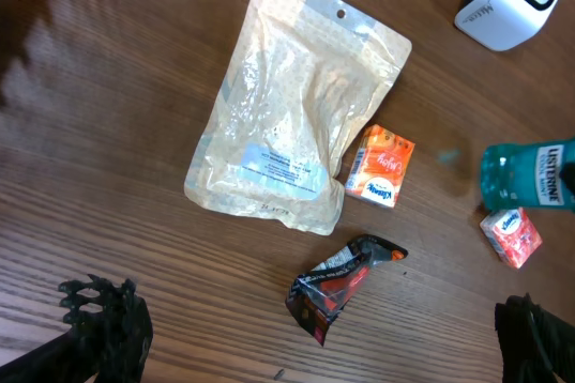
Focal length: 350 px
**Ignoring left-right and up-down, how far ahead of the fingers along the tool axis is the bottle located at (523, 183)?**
Approx. 24.8 cm

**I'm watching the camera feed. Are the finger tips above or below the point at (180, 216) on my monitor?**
Below

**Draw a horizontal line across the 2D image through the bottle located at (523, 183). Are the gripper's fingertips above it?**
No

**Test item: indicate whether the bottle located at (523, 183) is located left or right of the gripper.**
Right

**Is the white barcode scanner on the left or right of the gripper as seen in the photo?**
Right

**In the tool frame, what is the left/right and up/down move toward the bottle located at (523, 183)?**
19.8 cm right, then 7.3 cm down

